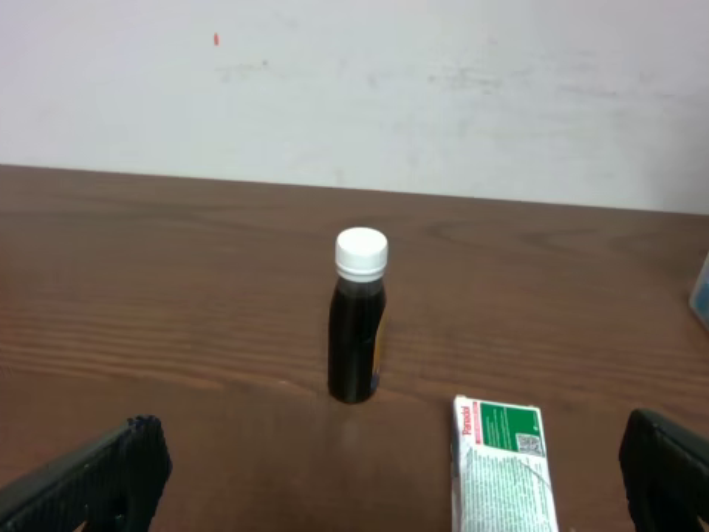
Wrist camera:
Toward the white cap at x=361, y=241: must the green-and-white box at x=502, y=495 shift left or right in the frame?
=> left
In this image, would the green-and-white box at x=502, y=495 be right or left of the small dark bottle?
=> right
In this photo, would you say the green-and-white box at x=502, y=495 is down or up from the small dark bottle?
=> down
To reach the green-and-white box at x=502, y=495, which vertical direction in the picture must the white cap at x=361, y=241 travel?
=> down
